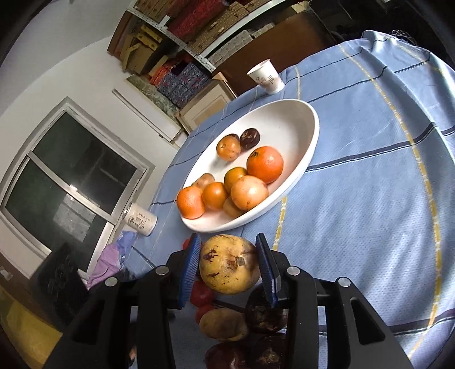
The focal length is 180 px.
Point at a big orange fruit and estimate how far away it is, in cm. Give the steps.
Location: (264, 163)
Edges: (249, 155), (282, 171)
Span in pixels = sqrt((282 - 249)^2 + (171 - 155)^2) = 37 px
Real span ≈ 4.2 cm
Distance from the camera = focal length * real span / span in pixels = 180 * 4.2 / 37 = 20.4 cm
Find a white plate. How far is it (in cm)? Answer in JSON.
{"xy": [286, 125], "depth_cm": 26.1}
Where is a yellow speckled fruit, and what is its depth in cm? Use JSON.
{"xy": [228, 262], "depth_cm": 10.5}
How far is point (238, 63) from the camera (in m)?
1.029
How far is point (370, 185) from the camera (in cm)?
12.3
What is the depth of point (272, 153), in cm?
19.0
